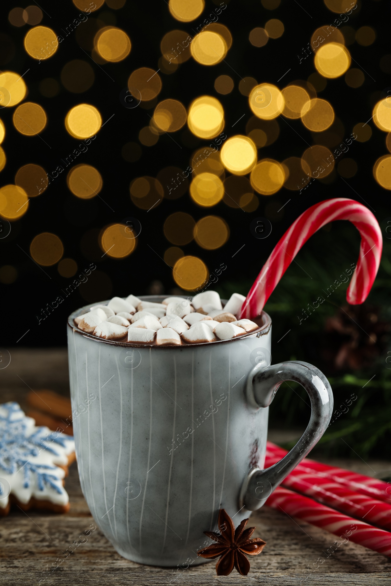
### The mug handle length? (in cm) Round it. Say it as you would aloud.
seven centimetres

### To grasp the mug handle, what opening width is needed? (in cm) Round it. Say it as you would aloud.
three centimetres

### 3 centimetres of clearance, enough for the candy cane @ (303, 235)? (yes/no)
no

